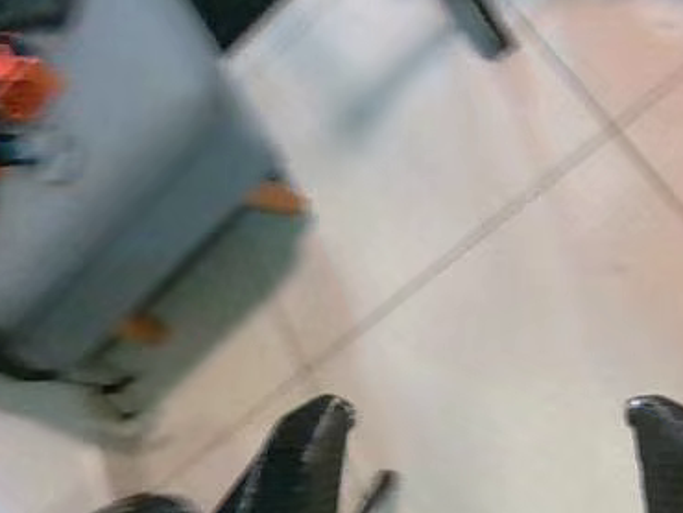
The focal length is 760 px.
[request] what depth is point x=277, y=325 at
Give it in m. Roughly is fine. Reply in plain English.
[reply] Looking through the camera, point x=277, y=325 is about 1.14 meters away.
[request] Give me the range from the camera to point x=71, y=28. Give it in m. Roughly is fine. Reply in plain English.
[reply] In this image, the depth of point x=71, y=28 is roughly 1.01 meters.
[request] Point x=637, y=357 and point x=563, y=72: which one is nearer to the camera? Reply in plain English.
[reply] When point x=637, y=357 and point x=563, y=72 are compared by distance to the camera, the closer is point x=637, y=357.
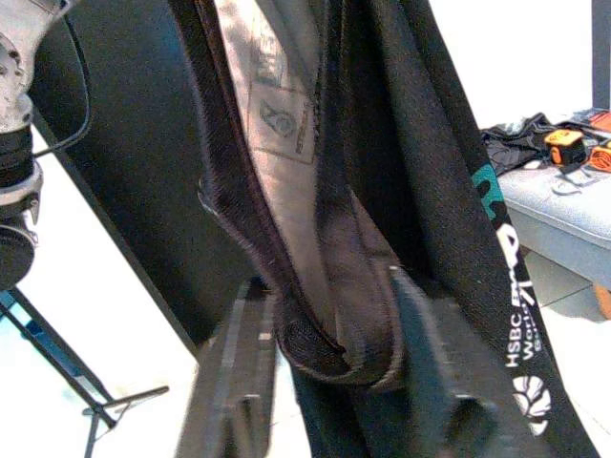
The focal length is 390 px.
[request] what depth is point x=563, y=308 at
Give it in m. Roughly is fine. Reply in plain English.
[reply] Looking through the camera, point x=563, y=308 is about 1.04 meters away.
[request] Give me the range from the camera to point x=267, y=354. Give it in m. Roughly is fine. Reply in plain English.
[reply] In this image, the depth of point x=267, y=354 is roughly 0.07 meters.
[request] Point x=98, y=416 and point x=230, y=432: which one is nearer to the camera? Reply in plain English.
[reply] When point x=98, y=416 and point x=230, y=432 are compared by distance to the camera, the closer is point x=230, y=432.
